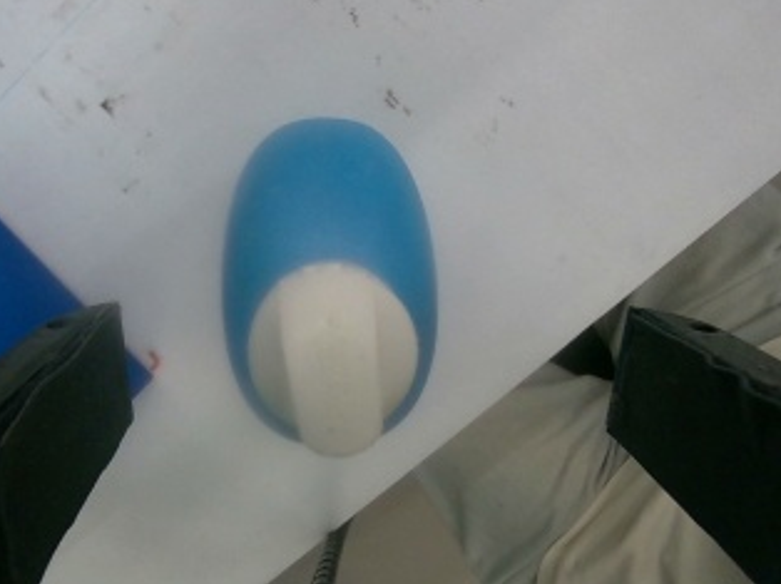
<question>Tell me how wide the white cap is. (Unit: cm)</question>
<answer>The white cap: about 3.1 centimeters.</answer>
